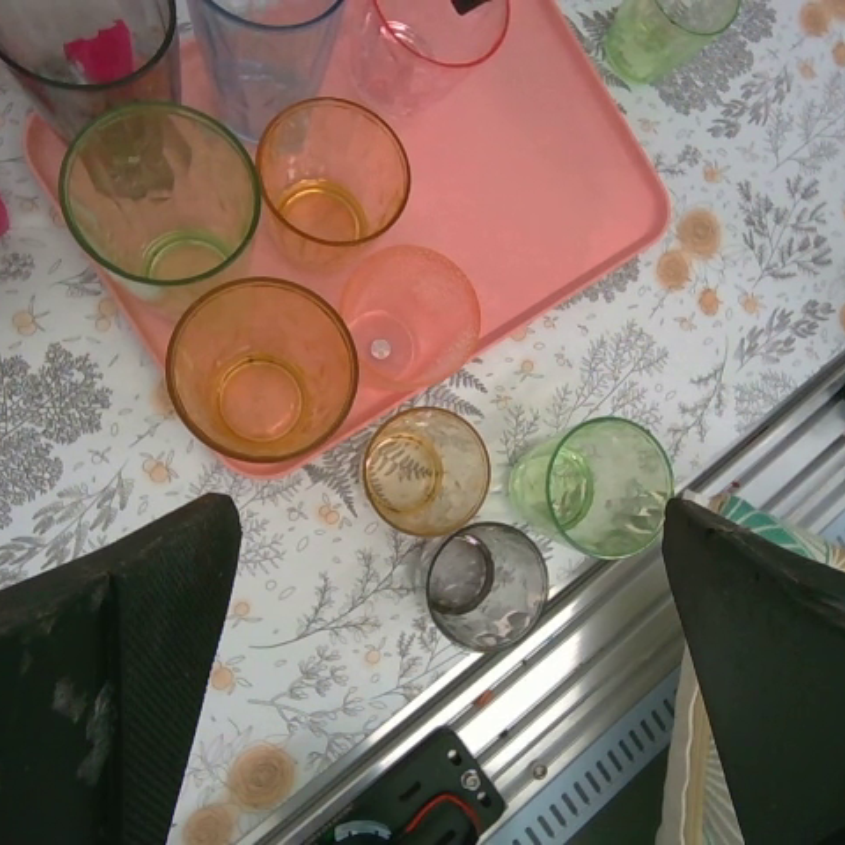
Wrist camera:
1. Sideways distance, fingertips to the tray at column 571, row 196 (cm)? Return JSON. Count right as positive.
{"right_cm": 9.0}
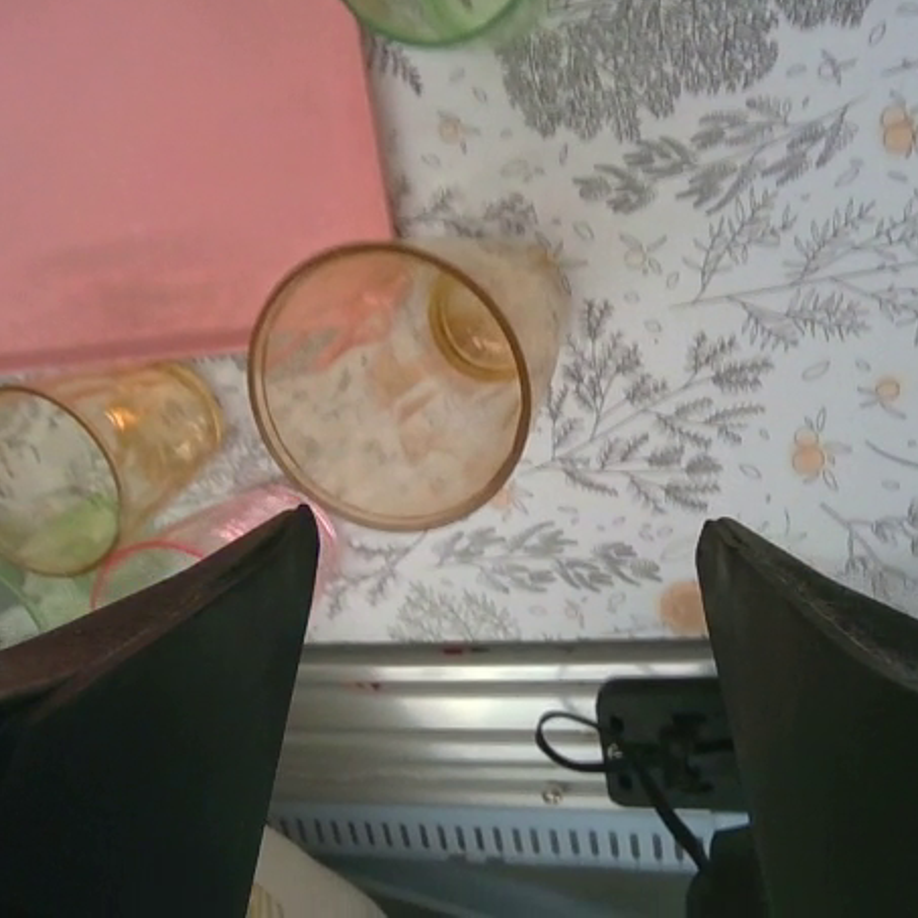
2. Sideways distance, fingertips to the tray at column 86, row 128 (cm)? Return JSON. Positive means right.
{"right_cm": -19.5}
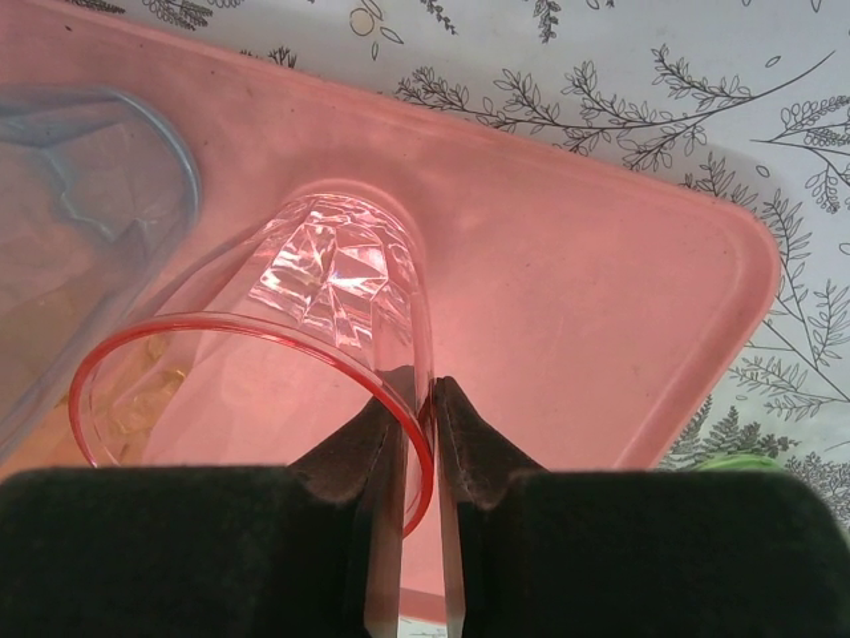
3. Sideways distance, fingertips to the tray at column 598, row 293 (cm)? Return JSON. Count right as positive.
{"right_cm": 6.5}
